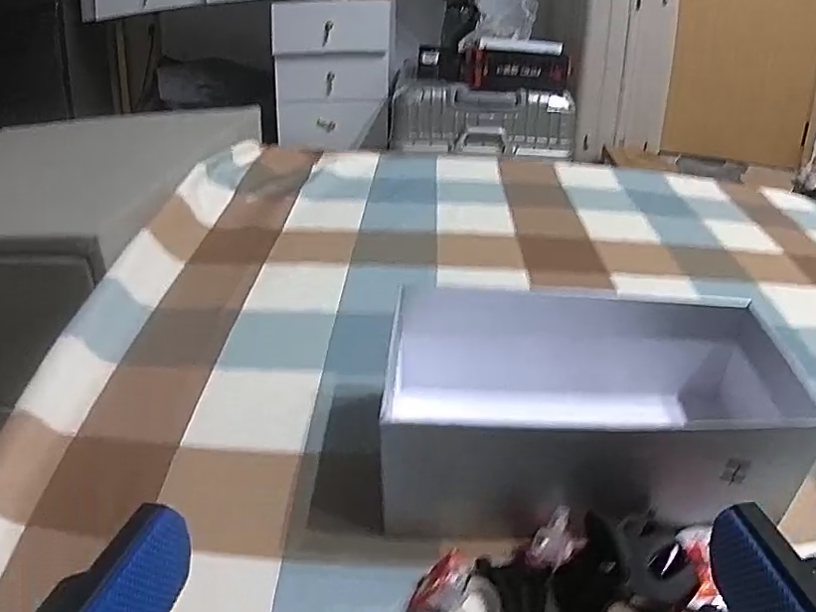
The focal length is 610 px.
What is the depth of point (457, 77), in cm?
151.2
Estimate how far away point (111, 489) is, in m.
0.24
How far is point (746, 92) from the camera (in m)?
2.08
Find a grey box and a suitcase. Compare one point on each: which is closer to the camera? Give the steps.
Grey box: at (522, 405), depth ≈ 30.9 cm
Suitcase: at (433, 114), depth ≈ 145.2 cm
Depths: 30.9 < 145.2
Closer to the camera: grey box
